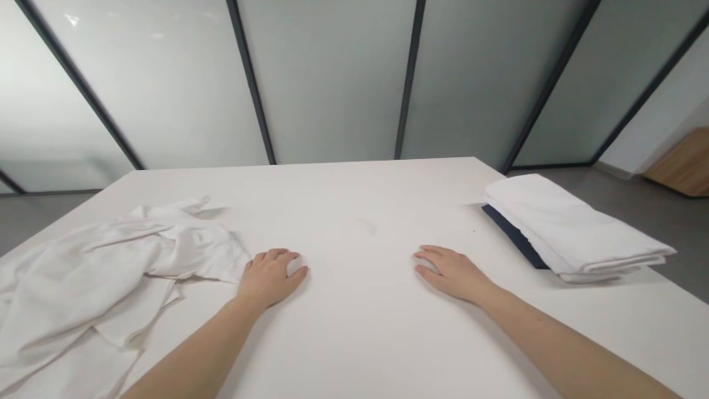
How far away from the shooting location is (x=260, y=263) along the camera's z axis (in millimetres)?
435

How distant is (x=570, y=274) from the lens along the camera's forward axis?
17.35 inches

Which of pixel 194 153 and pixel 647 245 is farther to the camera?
pixel 194 153

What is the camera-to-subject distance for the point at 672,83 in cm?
213.6

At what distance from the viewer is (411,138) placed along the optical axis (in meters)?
2.087

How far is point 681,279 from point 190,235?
14.097 feet

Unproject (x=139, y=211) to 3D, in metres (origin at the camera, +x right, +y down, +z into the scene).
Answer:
(-0.491, 0.036, 0.586)

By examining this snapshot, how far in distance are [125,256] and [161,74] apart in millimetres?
1728

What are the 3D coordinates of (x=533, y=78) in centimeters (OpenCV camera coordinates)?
(115.9, -103.6, 183.7)

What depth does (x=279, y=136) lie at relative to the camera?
6.441 feet

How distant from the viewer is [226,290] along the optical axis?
1.446 feet

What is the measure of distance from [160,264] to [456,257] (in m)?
0.498

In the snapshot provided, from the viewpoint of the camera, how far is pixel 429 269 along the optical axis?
45.0 centimetres

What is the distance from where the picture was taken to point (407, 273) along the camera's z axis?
1.519 ft

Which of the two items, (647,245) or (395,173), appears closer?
(647,245)

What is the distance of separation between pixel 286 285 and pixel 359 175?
0.512m

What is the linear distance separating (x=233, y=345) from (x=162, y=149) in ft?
6.606

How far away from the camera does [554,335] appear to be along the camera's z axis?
31.1cm

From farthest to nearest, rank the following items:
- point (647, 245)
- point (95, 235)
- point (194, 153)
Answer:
1. point (194, 153)
2. point (95, 235)
3. point (647, 245)

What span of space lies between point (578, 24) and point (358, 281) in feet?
7.656

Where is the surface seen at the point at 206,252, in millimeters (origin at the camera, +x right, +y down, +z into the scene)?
(-268, 128, 463)

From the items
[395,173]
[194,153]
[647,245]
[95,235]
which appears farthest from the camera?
[194,153]
